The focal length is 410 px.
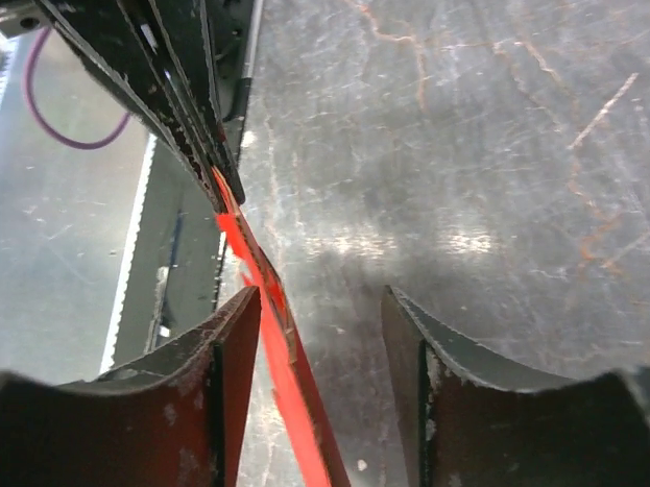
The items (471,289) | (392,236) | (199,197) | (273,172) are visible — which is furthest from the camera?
(199,197)

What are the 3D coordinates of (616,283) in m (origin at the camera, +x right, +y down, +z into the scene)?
(0.188, 0.026, 0.260)

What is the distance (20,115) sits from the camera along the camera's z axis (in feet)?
1.957

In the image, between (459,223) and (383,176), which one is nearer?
(459,223)

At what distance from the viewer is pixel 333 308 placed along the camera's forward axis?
0.332 metres

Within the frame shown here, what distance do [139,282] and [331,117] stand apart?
0.255 meters

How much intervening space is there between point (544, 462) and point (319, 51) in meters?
0.422

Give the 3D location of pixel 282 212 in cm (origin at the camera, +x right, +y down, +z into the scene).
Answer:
(-3.9, -2.9, 37.5)

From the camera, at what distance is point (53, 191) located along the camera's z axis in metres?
0.516

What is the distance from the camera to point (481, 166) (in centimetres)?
31.4

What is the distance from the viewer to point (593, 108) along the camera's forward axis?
0.293 metres

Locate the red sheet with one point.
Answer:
(270, 309)

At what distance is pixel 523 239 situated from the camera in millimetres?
289

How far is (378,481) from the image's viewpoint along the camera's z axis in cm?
28.5

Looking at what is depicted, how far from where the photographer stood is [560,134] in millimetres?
298

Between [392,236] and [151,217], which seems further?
[151,217]

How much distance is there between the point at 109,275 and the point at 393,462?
344 millimetres

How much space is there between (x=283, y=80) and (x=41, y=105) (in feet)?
1.314
